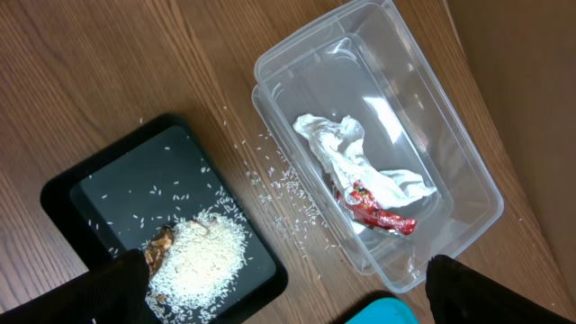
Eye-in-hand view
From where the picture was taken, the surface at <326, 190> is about 35.3 centimetres away.
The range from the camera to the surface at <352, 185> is 37.6 centimetres.
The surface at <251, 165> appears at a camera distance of 40.9 centimetres.
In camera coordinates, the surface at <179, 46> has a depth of 39.1 centimetres.
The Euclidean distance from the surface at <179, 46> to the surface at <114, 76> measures 9.2 centimetres.
